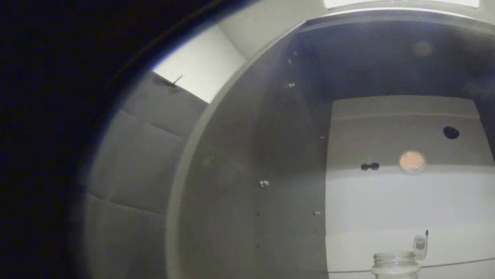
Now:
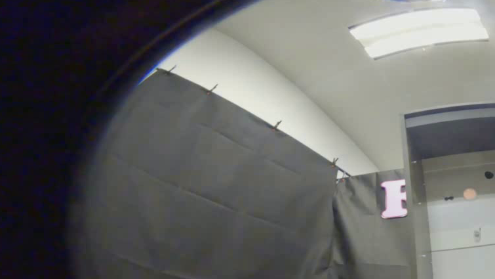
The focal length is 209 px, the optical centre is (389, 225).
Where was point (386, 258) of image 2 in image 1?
hidden
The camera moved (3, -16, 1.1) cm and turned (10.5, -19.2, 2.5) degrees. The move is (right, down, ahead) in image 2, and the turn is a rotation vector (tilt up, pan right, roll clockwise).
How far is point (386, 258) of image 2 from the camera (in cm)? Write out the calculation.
Same point in image 1: hidden, so can't triangulate
Depth ≈ 120.0 cm
